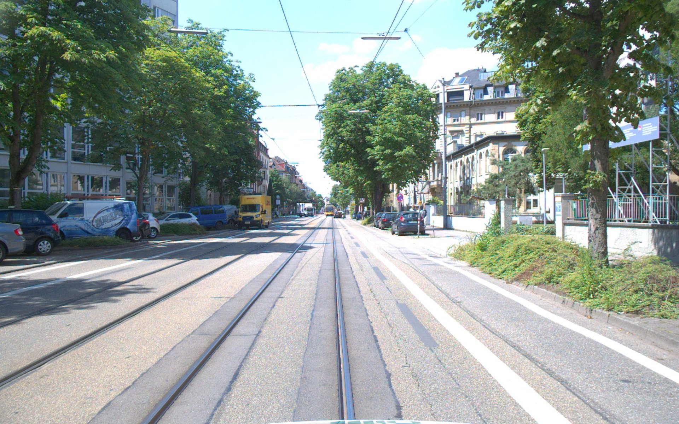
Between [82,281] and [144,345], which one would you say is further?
[82,281]

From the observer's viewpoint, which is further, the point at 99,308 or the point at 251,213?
the point at 251,213

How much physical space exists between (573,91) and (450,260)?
8.89 metres

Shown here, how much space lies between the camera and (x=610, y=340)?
6936mm

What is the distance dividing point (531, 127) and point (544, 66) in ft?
107

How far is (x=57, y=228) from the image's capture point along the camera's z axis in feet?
63.9

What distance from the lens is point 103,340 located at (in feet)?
22.0

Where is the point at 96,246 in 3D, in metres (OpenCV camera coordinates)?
(-9.78, 1.43, 22.48)

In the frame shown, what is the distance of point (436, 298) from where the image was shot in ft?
33.1

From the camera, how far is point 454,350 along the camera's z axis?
20.2 ft

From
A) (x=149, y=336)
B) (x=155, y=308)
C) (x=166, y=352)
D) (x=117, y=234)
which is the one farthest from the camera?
(x=117, y=234)

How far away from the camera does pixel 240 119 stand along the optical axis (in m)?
49.4

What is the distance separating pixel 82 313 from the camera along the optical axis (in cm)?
831

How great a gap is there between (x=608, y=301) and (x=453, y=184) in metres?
62.0

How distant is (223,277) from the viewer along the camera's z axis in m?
12.7

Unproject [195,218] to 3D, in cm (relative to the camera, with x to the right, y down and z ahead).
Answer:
(-1040, 63, 3960)

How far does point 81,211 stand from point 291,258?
11819 mm

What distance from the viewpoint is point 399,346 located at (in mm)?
6483

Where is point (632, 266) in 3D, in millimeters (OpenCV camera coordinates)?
(4930, 955, 9793)

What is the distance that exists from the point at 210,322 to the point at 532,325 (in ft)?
14.4

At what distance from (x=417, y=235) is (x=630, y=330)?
24.2 meters

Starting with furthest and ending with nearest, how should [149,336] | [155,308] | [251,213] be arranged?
[251,213], [155,308], [149,336]

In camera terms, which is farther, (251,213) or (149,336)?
(251,213)
